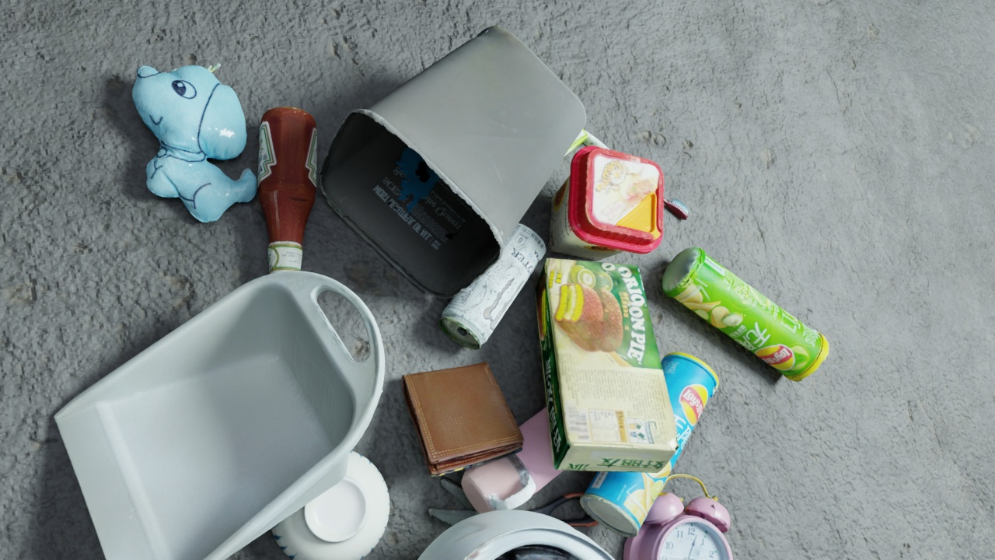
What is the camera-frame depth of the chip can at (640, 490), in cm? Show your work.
Edges: (700, 359), (603, 524)
Real size across the line of sight ≈ 21.6 cm
Apparent size = √((700 - 603)² + (524 - 359)²) = 191 px
Focal length ≈ 710 px
Distance = focal length · real size / apparent size = 710 · 21.6 / 191 = 80.3 cm
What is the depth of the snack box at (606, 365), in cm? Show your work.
Edges: (593, 261), (616, 471)
Real size across the line of sight ≈ 22.7 cm
Apparent size = √((616 - 593)² + (471 - 261)²) = 211 px
Distance = focal length · real size / apparent size = 710 · 22.7 / 211 = 76.4 cm
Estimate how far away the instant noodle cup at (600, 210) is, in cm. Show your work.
Edges: (552, 202), (664, 202)
Real size across the line of sight ≈ 13.2 cm
Apparent size = 664 - 552 = 112 px
Distance = focal length · real size / apparent size = 710 · 13.2 / 112 = 83.7 cm
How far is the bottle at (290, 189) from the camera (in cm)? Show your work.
Edges: (286, 107), (286, 270)
Real size across the line of sight ≈ 17.1 cm
Apparent size = 270 - 107 = 163 px
Distance = focal length · real size / apparent size = 710 · 17.1 / 163 = 74.5 cm
